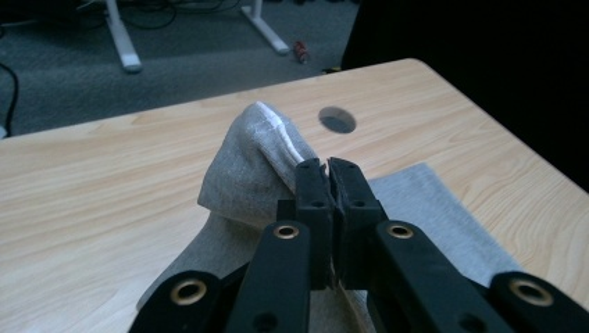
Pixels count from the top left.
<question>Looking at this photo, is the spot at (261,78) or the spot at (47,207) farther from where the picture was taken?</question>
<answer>the spot at (261,78)</answer>
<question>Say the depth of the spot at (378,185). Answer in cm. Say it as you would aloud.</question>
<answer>thirty-two centimetres</answer>
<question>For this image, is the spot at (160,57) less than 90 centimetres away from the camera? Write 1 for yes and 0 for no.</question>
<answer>0</answer>
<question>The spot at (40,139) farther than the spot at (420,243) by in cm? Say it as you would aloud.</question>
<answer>twenty-one centimetres</answer>
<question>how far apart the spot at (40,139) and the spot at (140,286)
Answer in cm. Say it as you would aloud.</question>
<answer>eighteen centimetres</answer>
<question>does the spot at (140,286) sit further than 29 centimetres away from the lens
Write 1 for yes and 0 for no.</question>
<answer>0</answer>
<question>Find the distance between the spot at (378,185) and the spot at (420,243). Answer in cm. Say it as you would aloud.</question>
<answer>twenty-six centimetres</answer>
